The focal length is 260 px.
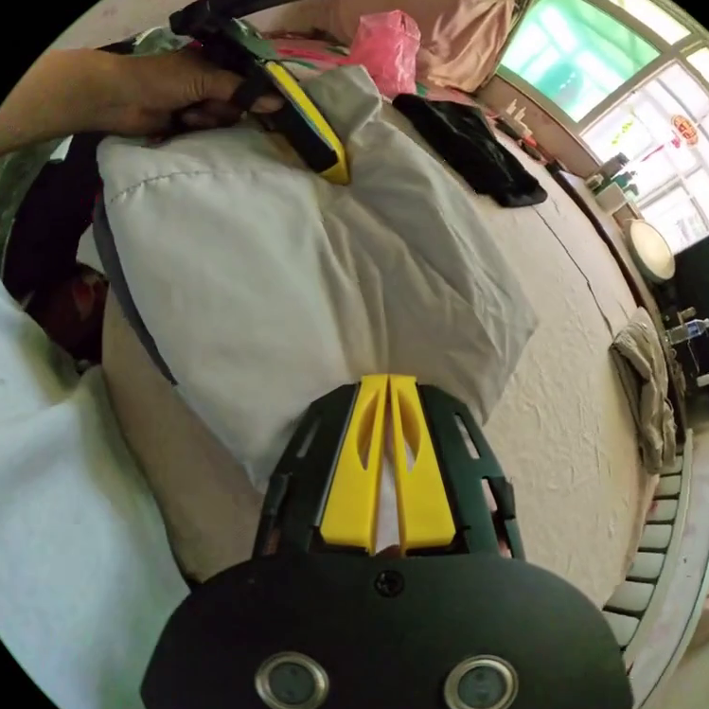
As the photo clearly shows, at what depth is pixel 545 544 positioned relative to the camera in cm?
23.6

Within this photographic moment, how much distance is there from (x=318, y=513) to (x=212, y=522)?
0.174 m

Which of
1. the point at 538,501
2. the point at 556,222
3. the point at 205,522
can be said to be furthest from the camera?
the point at 556,222

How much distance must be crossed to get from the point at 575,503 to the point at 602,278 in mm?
651

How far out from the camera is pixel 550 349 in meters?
0.345

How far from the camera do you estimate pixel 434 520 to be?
5.6 cm

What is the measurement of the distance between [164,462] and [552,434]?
452mm

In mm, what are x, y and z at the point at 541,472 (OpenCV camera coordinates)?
(247, 154, 270)

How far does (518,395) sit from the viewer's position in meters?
0.295

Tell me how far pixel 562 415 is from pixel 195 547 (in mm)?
476

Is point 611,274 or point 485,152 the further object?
point 611,274

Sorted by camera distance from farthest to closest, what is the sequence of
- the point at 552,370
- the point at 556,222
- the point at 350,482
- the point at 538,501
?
the point at 556,222 → the point at 552,370 → the point at 538,501 → the point at 350,482

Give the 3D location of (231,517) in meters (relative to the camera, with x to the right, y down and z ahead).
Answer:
(-0.101, 0.124, 0.173)

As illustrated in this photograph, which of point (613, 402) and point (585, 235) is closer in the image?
point (613, 402)

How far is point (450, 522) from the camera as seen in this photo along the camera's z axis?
2.17 inches

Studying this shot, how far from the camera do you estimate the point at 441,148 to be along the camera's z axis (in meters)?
0.418

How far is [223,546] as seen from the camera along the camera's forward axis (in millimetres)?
163

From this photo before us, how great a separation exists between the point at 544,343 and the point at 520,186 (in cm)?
34.9

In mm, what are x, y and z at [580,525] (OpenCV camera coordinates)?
(357, 268, 260)

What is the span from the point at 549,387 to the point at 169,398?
0.457 meters

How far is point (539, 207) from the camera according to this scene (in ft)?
1.686

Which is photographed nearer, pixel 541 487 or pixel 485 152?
pixel 541 487

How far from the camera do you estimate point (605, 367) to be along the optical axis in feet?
1.300
